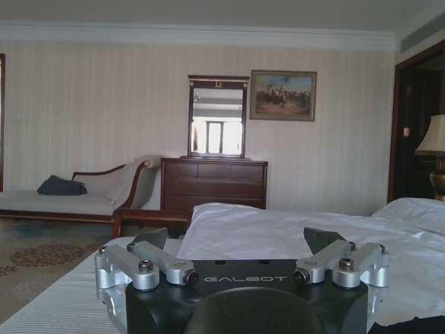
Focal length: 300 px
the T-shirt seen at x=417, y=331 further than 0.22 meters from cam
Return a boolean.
True
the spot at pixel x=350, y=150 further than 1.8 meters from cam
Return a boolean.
True
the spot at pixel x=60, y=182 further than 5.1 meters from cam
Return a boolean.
False
